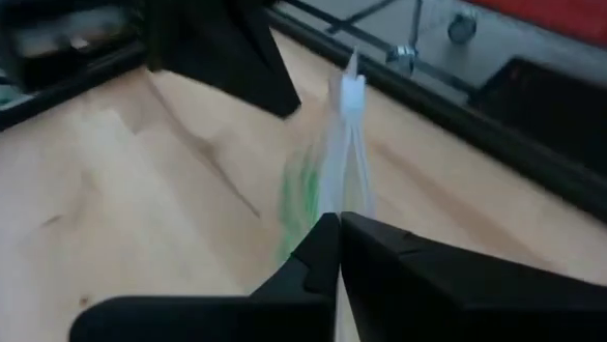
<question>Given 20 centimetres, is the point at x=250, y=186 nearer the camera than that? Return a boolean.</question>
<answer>false</answer>
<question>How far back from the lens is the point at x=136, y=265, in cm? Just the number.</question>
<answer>26</answer>
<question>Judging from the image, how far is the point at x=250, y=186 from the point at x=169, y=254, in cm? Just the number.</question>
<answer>8</answer>
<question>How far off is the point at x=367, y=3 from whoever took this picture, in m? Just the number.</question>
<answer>1.93</answer>
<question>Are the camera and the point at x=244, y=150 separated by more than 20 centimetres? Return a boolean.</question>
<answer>true</answer>
